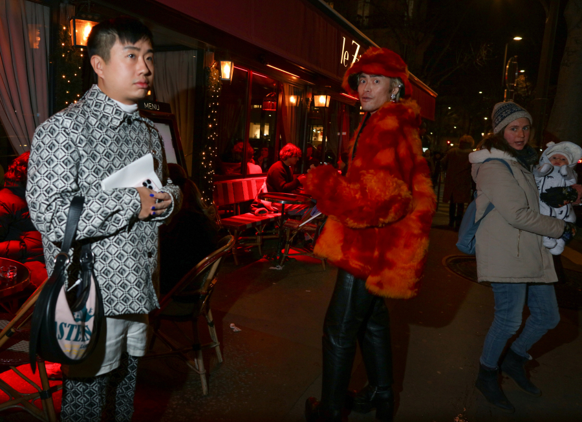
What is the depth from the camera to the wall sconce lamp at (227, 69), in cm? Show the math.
Opposite edges: (226, 60), (226, 81)
Actual span across the line of sight: about 33.8 cm
Apparent span = 81 - 60 = 21 px
Focal length: about 430 px
Depth = focal length * actual span / apparent span = 430 * 33.8 / 21 = 692.1 cm
